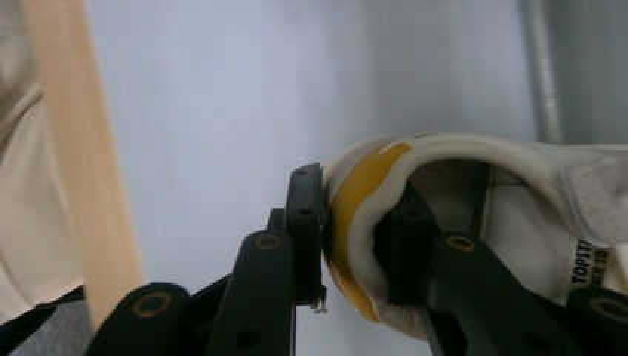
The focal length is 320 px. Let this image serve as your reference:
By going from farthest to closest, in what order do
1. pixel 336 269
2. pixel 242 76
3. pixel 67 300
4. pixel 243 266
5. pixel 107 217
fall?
pixel 67 300 > pixel 107 217 > pixel 242 76 > pixel 336 269 > pixel 243 266

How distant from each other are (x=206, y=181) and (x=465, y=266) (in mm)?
133

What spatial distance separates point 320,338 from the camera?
0.175 metres

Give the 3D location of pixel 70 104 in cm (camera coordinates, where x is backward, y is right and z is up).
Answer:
(-17.8, -13.6, 4.1)

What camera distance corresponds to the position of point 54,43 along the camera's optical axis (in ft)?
0.576

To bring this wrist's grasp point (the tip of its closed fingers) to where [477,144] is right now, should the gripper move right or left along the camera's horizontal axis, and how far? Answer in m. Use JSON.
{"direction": "right", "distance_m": 0.036}

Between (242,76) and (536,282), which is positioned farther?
(242,76)

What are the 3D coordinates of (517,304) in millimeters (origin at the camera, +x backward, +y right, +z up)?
(-53, 34, -21)

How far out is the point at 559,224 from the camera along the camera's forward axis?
8.9 cm

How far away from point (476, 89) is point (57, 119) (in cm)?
23.1

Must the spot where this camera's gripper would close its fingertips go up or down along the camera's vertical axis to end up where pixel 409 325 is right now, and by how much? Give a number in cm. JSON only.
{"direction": "down", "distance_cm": 3.2}

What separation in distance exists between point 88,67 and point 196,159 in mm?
84

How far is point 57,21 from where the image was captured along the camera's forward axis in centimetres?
17.5

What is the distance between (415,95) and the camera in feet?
0.552

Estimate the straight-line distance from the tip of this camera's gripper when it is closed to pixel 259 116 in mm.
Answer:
74

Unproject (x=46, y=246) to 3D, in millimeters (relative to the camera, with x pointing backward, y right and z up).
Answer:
(-234, -195, -51)

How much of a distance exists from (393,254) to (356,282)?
0.049 feet

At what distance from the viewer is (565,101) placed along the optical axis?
0.554ft

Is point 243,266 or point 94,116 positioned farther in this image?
point 94,116

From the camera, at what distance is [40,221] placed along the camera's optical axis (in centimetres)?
22.8

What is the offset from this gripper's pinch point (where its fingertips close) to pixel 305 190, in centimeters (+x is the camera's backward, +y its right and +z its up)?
(1.9, -1.1, 0.3)

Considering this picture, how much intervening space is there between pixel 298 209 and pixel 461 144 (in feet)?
0.155

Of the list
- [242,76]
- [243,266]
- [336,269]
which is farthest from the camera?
[242,76]

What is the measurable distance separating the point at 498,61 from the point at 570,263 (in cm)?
12.1

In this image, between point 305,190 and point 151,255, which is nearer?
point 305,190

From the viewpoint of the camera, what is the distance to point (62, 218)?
230 mm

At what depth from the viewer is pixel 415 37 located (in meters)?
0.166
